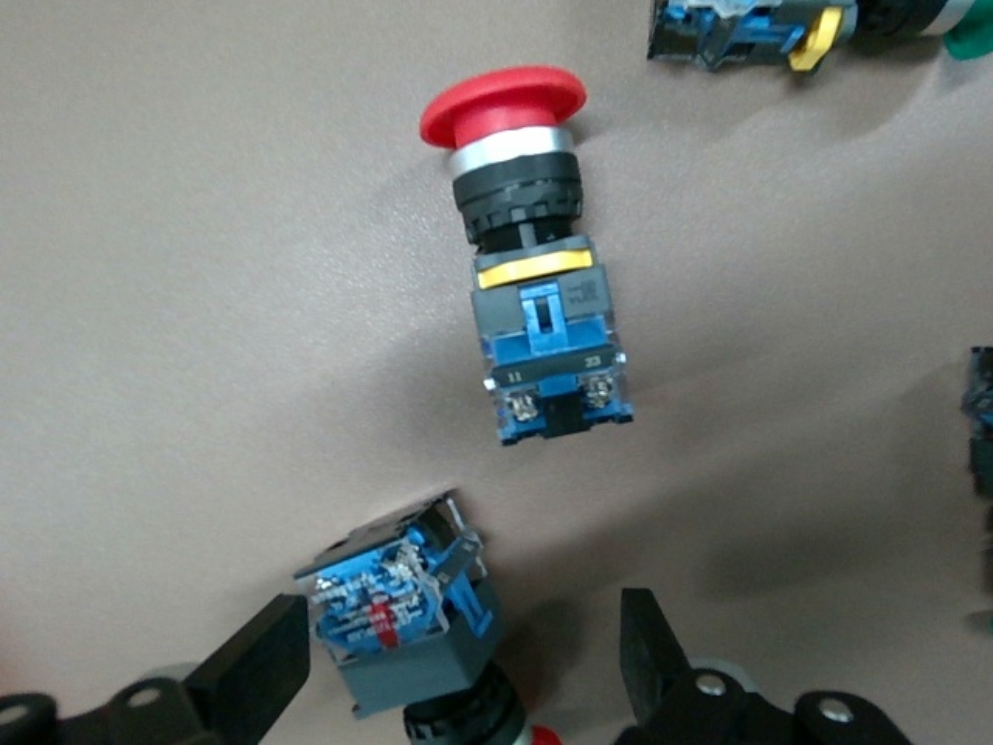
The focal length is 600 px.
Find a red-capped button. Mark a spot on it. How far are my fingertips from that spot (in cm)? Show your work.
Where the fingertips would meet: at (463, 606), depth: about 16.4 cm
Red-capped button: at (494, 101), depth: about 12.4 cm
Ahead = object depth - fingertip depth = 12.4 - 16.4 = -4.0 cm
Right of the fingertips: about 0.9 cm
Down from the fingertips: about -12.0 cm
Straight-line distance = sqrt(ahead^2 + right^2 + down^2) = sqrt((-4.0)^2 + 0.9^2 + (-12.0)^2) = 12.7 cm
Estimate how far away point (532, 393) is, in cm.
13.1
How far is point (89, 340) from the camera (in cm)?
16.7
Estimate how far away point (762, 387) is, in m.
0.16
